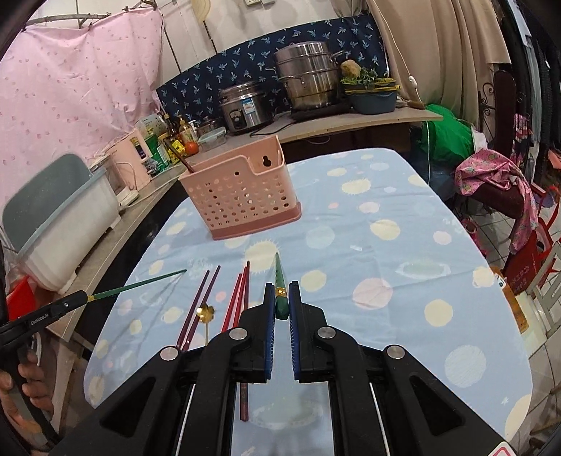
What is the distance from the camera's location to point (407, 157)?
2.889 ft

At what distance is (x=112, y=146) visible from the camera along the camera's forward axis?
0.677m

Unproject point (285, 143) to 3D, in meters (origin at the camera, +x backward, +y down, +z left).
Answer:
(-0.846, -0.338, -0.019)

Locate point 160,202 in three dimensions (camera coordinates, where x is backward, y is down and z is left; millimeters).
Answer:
(-782, -104, 470)

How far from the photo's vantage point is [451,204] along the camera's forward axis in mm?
993

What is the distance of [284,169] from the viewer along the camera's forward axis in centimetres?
35.5

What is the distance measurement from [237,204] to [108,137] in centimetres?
95.1

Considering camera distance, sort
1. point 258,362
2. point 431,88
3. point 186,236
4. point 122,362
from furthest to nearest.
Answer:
1. point 431,88
2. point 186,236
3. point 122,362
4. point 258,362

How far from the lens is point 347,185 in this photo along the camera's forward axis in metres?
0.436

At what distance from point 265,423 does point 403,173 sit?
49.3 cm

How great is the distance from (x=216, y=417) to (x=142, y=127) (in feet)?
4.775

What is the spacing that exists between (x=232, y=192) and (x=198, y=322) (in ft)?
0.707

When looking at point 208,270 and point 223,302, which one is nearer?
point 223,302

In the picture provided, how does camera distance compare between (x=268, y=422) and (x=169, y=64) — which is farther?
(x=169, y=64)

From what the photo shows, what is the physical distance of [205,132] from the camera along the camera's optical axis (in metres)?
1.181

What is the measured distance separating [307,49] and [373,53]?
0.456 metres

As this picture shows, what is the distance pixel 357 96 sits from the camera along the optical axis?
74.0 centimetres

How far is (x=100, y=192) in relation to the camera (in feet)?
1.617

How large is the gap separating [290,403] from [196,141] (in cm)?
133.1

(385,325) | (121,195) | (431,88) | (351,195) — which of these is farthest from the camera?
(431,88)

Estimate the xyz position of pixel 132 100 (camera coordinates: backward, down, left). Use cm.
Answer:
(-93.7, -75.1, 86.3)

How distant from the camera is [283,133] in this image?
831 mm

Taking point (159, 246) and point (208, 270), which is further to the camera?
point (159, 246)
